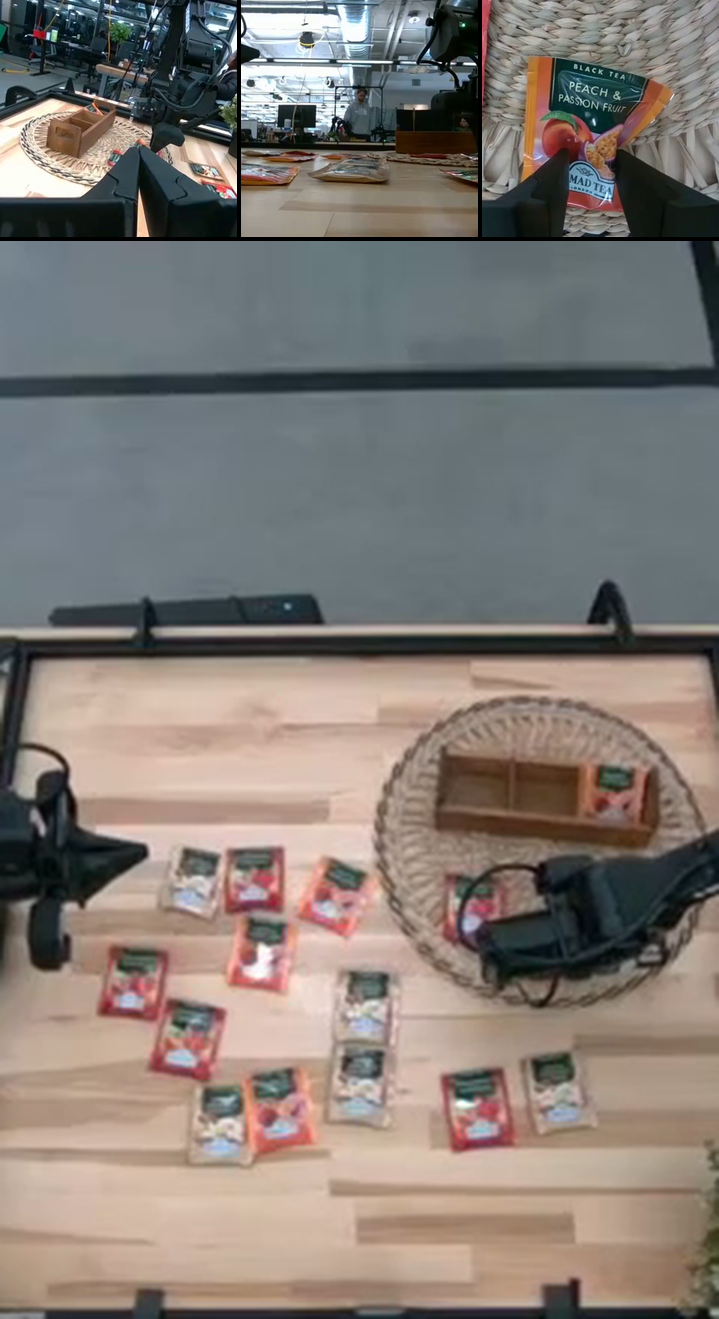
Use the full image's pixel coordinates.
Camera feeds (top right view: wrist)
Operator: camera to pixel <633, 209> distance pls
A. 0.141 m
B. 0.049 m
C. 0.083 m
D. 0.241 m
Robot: C
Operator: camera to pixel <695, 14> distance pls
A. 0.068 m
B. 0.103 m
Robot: B
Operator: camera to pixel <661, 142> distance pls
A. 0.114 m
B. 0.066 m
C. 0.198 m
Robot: A
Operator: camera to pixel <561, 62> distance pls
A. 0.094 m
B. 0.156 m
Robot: A
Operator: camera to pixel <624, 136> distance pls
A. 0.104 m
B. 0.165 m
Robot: A
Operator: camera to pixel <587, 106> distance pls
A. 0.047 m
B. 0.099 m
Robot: B
